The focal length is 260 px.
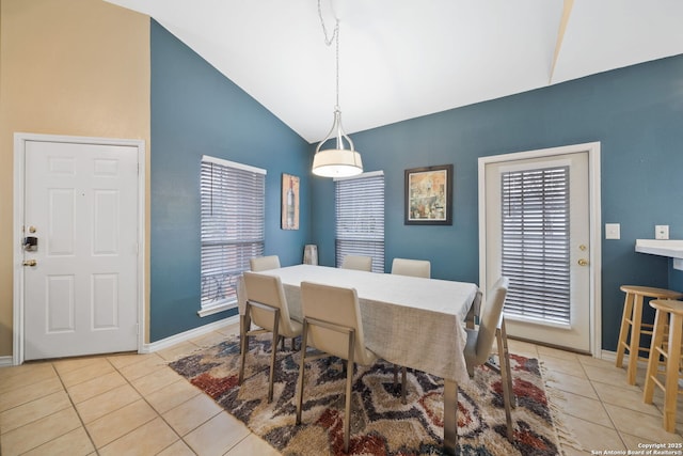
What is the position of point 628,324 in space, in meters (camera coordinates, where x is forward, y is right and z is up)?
(2.20, 2.44, -0.82)

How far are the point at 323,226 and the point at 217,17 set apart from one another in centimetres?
293

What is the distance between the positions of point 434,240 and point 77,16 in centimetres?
433

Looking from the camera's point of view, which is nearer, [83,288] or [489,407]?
[489,407]

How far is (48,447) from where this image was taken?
1.47 m

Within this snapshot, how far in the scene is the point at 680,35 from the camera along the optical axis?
1968 mm

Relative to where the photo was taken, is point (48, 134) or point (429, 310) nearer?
point (429, 310)

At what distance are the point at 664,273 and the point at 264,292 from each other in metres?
3.35

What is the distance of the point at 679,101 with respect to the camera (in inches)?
84.1

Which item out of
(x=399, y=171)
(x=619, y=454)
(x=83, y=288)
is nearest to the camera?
(x=619, y=454)

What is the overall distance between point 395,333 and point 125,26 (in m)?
3.74

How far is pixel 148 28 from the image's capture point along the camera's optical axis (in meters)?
2.62

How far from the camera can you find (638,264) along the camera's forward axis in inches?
90.0

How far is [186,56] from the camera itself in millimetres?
2908

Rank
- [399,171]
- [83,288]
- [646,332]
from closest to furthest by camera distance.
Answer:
[646,332] < [83,288] < [399,171]

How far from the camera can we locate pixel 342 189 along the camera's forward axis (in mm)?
4188

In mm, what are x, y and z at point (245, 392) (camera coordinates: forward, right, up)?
(1964, -726, -1250)

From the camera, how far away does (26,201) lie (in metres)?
2.33

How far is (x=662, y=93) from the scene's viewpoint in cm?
218

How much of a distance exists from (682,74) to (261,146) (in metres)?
4.26

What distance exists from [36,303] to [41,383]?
2.46ft

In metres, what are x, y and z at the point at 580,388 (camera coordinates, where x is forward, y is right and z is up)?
(2.01, 1.86, -1.25)
